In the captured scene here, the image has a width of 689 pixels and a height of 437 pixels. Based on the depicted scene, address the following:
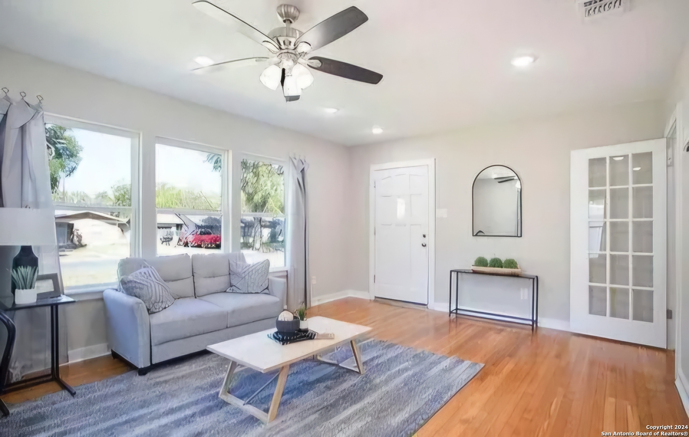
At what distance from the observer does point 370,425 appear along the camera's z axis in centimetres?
212

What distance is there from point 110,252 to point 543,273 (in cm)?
465

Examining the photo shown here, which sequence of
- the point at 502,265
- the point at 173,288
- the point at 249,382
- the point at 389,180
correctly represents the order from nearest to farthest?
1. the point at 249,382
2. the point at 173,288
3. the point at 502,265
4. the point at 389,180

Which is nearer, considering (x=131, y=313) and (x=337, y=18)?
(x=337, y=18)

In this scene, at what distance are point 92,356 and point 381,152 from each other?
14.3ft

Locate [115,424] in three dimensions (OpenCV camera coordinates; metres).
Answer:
(-1.32, 1.19, 2.09)

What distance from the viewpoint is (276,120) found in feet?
15.2

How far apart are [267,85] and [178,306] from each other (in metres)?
2.07

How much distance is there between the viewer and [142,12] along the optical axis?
7.47 ft

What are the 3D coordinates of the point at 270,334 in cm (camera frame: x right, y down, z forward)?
(-54, 84, 262)

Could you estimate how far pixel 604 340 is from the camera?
3730 millimetres

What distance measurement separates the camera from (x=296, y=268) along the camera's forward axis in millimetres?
4840

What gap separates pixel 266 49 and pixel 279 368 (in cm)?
220

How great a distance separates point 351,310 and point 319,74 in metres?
3.12

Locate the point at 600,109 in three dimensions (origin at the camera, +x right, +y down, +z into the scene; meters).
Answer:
(2.78, -1.18, 3.93)

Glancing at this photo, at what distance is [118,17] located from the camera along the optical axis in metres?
2.33

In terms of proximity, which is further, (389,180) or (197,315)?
(389,180)

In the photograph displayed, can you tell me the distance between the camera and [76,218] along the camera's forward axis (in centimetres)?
320

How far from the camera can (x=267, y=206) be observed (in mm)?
4887

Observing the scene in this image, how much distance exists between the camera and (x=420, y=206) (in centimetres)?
525

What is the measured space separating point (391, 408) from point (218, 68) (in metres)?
2.47

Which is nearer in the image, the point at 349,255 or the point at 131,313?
the point at 131,313

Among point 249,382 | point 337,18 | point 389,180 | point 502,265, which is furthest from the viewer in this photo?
point 389,180
